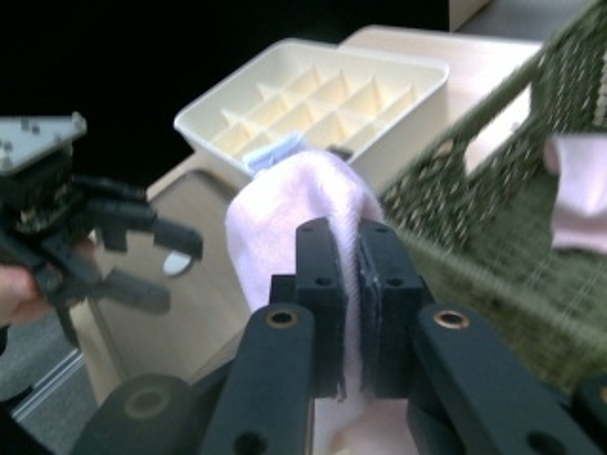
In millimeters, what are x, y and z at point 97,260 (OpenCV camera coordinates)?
(-255, 41, 510)

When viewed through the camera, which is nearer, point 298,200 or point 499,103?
point 298,200

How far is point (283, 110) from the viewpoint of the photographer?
0.531m

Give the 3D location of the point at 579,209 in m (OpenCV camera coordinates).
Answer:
(0.188, -0.012, 0.278)

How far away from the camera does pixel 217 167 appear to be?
0.498 metres

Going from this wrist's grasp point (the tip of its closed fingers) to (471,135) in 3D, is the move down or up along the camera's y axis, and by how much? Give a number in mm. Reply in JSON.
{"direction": "up", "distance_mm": 65}

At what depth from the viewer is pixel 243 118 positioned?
1.684 ft

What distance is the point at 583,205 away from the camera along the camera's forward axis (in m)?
0.277

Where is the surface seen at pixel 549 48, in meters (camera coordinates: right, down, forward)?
(0.165, -0.121, 0.274)

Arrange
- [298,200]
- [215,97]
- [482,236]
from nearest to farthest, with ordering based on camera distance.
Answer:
[298,200] < [482,236] < [215,97]

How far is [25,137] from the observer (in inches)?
10.17

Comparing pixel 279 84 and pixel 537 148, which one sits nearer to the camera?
pixel 537 148

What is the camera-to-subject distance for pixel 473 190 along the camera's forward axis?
29.2 cm

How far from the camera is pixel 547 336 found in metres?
0.161

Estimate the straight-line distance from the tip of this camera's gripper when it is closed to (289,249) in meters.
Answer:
0.017

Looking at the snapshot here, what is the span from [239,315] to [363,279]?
0.294 m

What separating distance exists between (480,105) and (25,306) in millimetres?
357

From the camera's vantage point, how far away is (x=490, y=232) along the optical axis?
0.321m

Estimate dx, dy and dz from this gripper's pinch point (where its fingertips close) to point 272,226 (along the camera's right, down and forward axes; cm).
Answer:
(-1.9, -0.6, 1.5)

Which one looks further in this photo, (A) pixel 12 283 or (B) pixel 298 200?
(A) pixel 12 283

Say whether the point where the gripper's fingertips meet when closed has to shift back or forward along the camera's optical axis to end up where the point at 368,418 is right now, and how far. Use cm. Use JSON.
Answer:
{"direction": "back", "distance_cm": 1.9}

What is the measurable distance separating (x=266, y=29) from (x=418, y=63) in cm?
120.1

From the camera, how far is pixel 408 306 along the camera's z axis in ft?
0.253

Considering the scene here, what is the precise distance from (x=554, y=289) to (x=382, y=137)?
17.0 centimetres

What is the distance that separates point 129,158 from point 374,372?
1.405 metres

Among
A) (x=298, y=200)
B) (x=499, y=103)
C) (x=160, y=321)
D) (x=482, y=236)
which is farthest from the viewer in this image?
(x=160, y=321)

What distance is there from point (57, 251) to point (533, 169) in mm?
358
